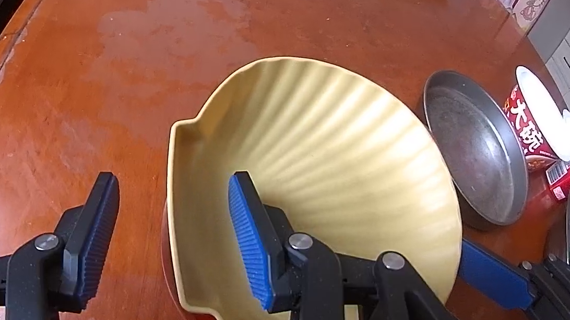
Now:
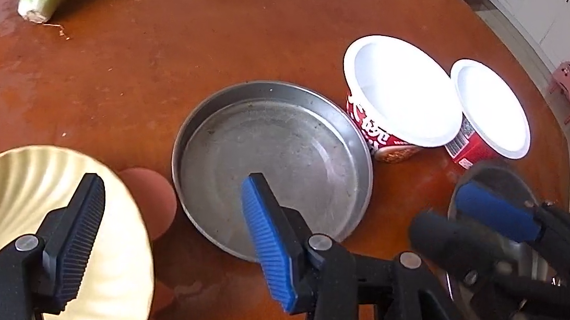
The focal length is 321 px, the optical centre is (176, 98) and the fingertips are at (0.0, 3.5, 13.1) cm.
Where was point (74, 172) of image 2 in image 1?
[362, 100]
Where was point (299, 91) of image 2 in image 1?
[482, 94]
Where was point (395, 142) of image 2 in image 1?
[541, 151]
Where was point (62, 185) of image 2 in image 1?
[341, 112]
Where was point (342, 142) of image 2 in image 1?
[501, 144]
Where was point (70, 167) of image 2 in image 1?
[358, 94]
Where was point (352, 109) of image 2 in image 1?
[515, 118]
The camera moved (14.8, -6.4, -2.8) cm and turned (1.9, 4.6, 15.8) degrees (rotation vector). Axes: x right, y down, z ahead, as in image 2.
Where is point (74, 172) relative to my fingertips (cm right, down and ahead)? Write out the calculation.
In image 1: (362, 100)
Lens distortion: too large to triangulate
Depth by eye ≈ 18.7 cm
Right of the camera ≈ -6.2 cm
Down from the camera ≈ 4.6 cm
From the fingertips = (right, down, depth) − fingertips = (-6.2, 4.6, 18.7) − (0.0, 3.5, 13.1) = (-6.2, 1.1, 5.6) cm
If I closed now, would that point be between the fingertips? no
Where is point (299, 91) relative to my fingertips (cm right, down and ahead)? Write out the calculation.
In image 1: (482, 94)
Lens distortion: too large to triangulate
Depth by eye ≈ 23.5 cm
Right of the camera ≈ 9.5 cm
Down from the camera ≈ -0.5 cm
From the fingertips = (right, down, depth) − fingertips = (9.5, -0.5, 23.5) − (0.0, 3.5, 13.1) = (9.5, -4.0, 10.4) cm
If I closed now, would that point be between the fingertips? no
